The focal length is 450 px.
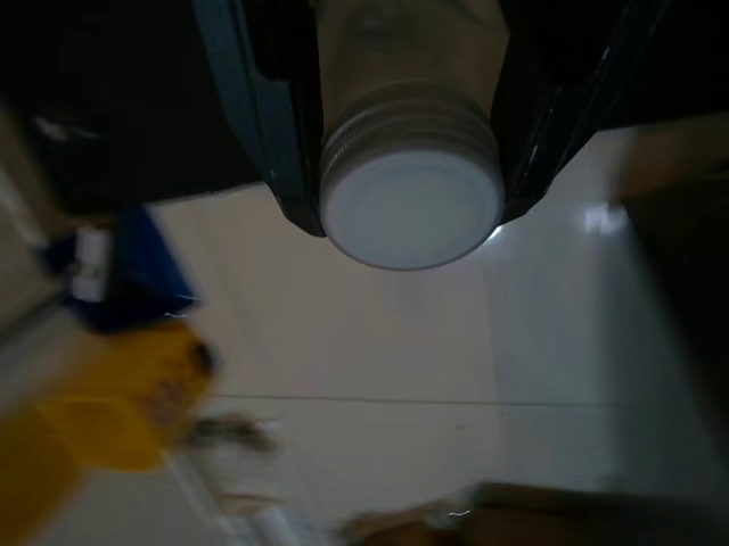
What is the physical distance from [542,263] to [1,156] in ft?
3.69

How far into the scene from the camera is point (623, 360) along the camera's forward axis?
2.866 feet

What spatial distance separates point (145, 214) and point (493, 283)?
2.480 ft

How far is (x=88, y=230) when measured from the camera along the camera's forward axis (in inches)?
36.88

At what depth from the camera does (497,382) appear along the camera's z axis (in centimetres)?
97.5

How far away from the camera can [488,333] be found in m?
0.93

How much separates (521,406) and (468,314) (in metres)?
0.26

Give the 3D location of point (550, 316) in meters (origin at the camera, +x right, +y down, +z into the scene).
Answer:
(0.361, 0.070, 0.875)

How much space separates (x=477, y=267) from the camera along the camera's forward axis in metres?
0.87

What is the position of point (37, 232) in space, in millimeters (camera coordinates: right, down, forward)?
(-734, -108, 1000)

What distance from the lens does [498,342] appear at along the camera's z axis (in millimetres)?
929

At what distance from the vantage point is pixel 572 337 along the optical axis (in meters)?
0.88

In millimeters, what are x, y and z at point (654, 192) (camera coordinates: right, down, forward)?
(515, -157, 795)

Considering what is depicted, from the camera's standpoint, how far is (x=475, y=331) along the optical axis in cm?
92.9

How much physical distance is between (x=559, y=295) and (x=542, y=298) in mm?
31

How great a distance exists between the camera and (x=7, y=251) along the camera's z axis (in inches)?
37.34

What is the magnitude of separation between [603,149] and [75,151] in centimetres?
104.3

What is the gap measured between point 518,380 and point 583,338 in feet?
0.54
